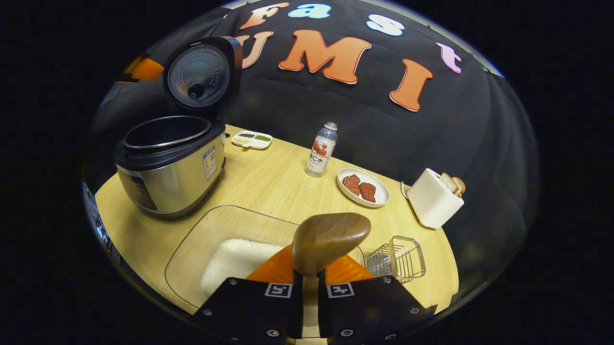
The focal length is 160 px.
In the comparison between the wooden table at (273, 187) and the spot at pixel (278, 110), the closer to the camera is the wooden table at (273, 187).
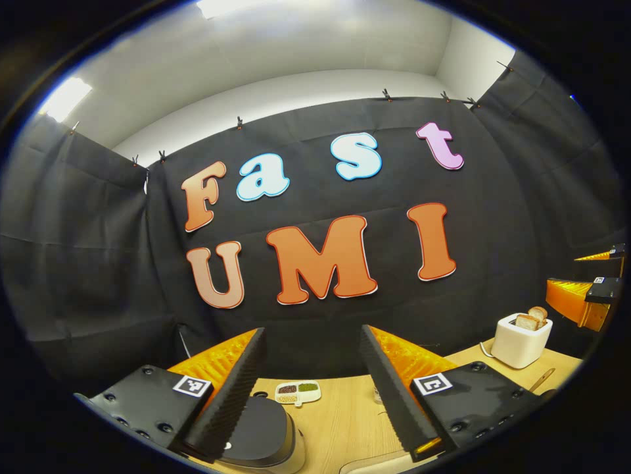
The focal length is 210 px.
In the comparison between the spot at pixel (405, 130) and the spot at pixel (199, 114), the closer to the camera is the spot at pixel (405, 130).
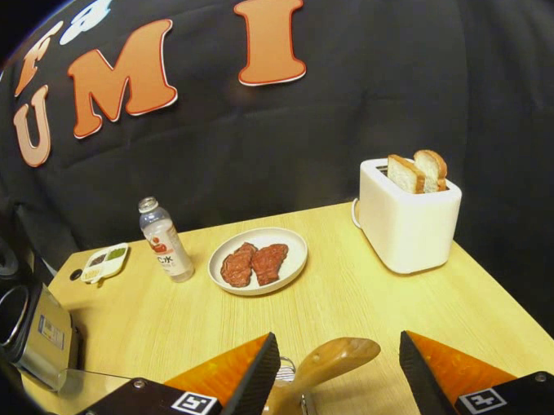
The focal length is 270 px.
In the comparison between the spot at pixel (423, 74) and the spot at pixel (348, 377), the closer to the camera is the spot at pixel (348, 377).
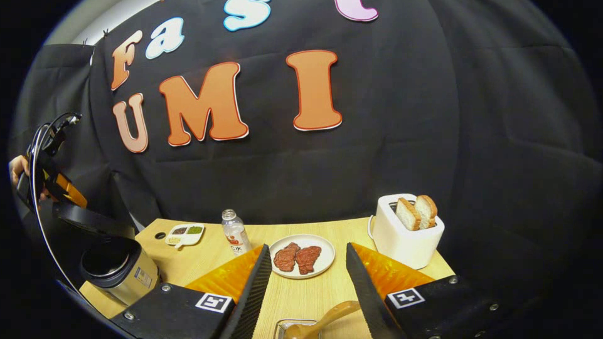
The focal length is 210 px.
In the comparison between the spot at pixel (312, 116) and the pale wood-grain table at (277, 304), the closer to the camera is the pale wood-grain table at (277, 304).
